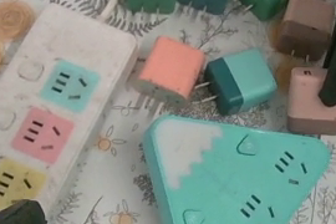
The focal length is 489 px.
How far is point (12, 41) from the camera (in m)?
0.395
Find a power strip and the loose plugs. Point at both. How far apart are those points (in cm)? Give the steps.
Power strip: pixel (31, 137), depth ≈ 33.9 cm
Loose plugs: pixel (239, 82), depth ≈ 37.5 cm
Gap in the image plane ≈ 15.4 cm
Depth gap = 37.5 - 33.9 = 3.6 cm
Distance = sqrt(gap in the image plane^2 + depth gap^2) = sqrt(15.4^2 + 3.6^2) = 15.8 cm
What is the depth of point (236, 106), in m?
0.376
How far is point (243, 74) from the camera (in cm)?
37.8
